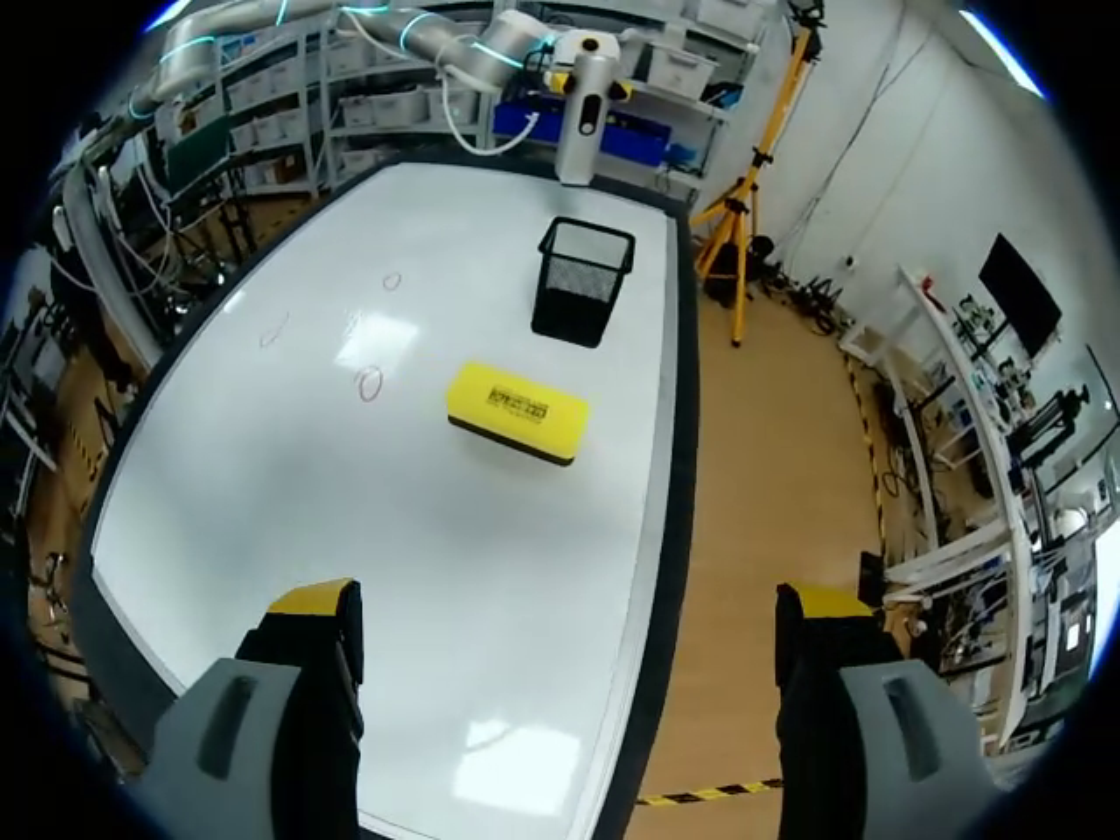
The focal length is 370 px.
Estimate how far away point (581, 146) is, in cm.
34.8
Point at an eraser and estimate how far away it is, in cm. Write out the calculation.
Location: (513, 410)
Edges: (448, 386), (581, 435)
Apparent size = √((581 - 448)² + (435 - 386)²) = 142 px
Real size ≈ 11.0 cm
Depth = focal length × real size / apparent size = 370 × 11.0 / 142 = 28.7 cm
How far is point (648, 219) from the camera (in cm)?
55.1
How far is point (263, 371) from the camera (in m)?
0.278
